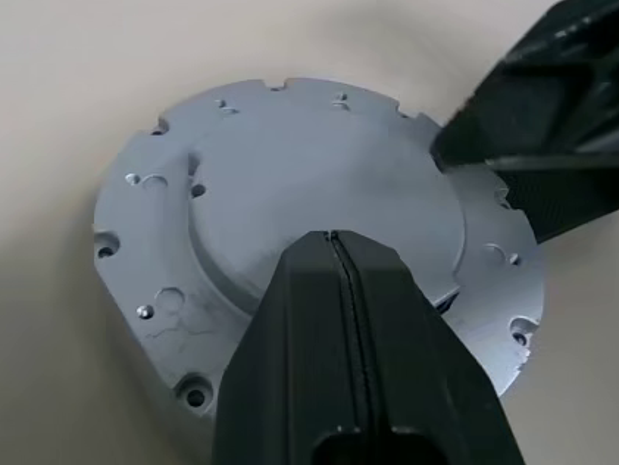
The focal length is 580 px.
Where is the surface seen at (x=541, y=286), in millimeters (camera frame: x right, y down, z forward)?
(45, 10, 116)

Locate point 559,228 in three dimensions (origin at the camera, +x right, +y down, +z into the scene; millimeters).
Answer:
(60, -1, 143)

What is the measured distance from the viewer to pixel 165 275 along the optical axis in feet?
0.332

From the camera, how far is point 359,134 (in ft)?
0.409

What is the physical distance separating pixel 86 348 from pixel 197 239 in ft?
0.154

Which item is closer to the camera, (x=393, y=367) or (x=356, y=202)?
(x=393, y=367)

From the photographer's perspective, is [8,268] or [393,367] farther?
[8,268]

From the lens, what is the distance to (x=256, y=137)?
12.1 centimetres

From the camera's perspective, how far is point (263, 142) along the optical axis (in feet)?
0.396

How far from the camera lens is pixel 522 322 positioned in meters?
0.112

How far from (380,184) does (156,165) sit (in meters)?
0.046

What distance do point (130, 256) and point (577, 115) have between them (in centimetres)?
7.7

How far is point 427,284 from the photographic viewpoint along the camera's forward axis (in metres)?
0.109

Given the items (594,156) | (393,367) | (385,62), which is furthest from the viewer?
(385,62)

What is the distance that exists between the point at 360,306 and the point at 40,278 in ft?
0.314

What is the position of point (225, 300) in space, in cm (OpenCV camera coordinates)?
(-1.5, 1.2, 10.2)

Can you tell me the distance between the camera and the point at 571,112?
3.50 inches

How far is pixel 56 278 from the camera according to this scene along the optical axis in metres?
0.136

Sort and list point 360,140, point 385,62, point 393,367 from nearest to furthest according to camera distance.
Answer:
point 393,367 < point 360,140 < point 385,62

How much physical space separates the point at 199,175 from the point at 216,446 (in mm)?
64

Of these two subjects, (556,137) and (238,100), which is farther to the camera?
(238,100)

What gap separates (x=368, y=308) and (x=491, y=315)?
5.1cm

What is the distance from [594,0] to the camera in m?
0.089
